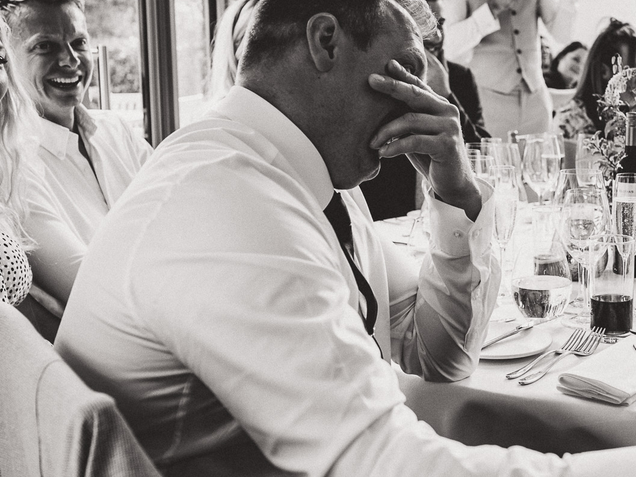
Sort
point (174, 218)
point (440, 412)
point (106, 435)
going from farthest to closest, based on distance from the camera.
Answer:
point (440, 412) > point (174, 218) > point (106, 435)

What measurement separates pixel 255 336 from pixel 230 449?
256mm

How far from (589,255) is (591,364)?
312 mm

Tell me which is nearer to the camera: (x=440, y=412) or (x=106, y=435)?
(x=106, y=435)

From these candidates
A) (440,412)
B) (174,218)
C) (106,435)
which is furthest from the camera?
(440,412)

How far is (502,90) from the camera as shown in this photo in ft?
15.4

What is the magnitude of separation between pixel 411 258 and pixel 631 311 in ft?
2.01

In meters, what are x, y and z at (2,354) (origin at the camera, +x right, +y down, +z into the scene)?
(-0.29, 0.11, 0.90)

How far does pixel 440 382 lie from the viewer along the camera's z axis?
1.48 meters

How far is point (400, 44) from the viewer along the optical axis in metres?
1.20

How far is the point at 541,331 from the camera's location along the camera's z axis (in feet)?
5.45

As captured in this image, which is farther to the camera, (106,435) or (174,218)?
(174,218)

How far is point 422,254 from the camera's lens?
2.23 metres

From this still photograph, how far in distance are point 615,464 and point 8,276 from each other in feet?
4.43

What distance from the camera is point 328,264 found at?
0.97 metres

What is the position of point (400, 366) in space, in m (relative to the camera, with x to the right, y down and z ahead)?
(0.16, 0.24, 1.68)

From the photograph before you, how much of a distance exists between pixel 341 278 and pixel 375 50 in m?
0.39

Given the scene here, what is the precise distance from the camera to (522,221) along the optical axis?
270cm

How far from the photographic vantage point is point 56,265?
2.21 m

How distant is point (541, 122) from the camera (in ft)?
15.7

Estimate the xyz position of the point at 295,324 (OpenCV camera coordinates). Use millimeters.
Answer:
(-17, 81, 865)

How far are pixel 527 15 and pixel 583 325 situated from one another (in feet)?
10.8
